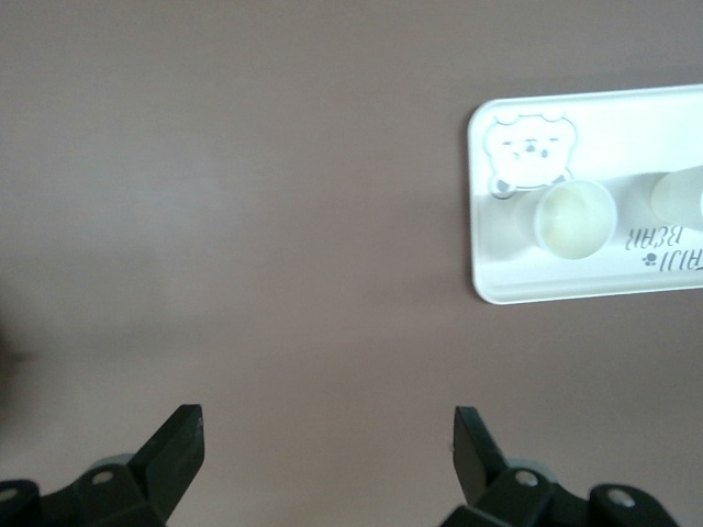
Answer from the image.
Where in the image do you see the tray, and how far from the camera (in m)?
[516, 253], 0.472 metres
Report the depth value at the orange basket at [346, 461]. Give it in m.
no orange basket in view
